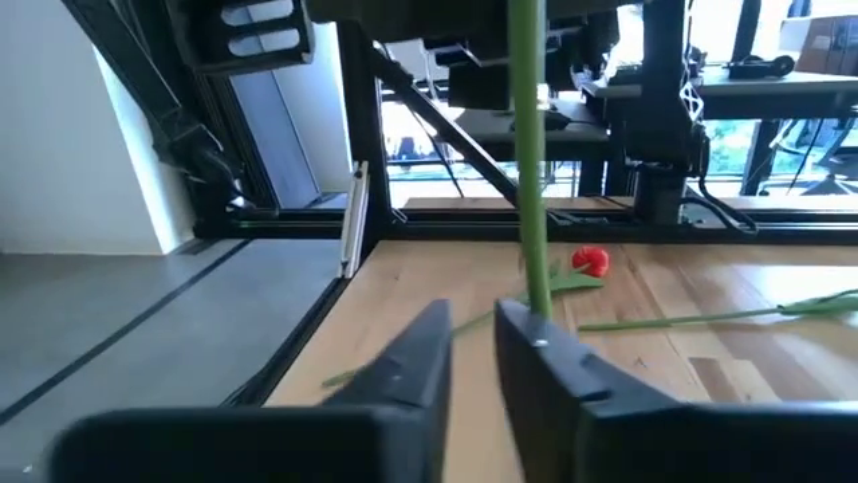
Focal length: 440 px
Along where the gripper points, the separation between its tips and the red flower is 32.3 centimeters.
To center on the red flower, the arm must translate right.
